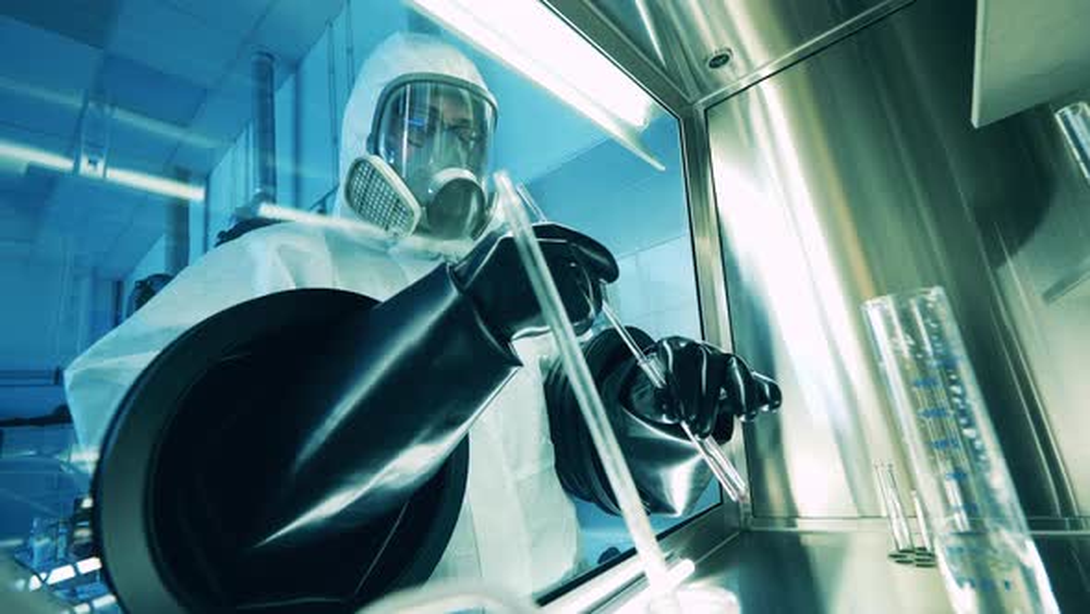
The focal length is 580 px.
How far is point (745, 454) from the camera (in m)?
0.926
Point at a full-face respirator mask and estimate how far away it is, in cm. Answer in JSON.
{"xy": [425, 159], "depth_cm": 65.5}
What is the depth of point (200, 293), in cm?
46.7
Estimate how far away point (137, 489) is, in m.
0.333
